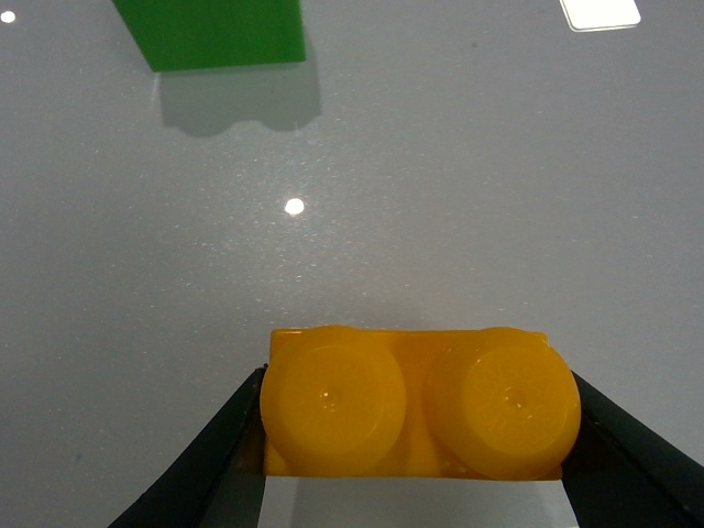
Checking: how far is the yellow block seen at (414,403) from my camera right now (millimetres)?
84 millimetres
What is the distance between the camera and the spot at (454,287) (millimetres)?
151 millimetres
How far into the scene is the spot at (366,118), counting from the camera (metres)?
0.175 metres
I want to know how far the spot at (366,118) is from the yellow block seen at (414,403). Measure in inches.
4.9 inches
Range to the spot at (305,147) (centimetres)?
17.0 centimetres
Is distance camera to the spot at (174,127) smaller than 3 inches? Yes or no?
no
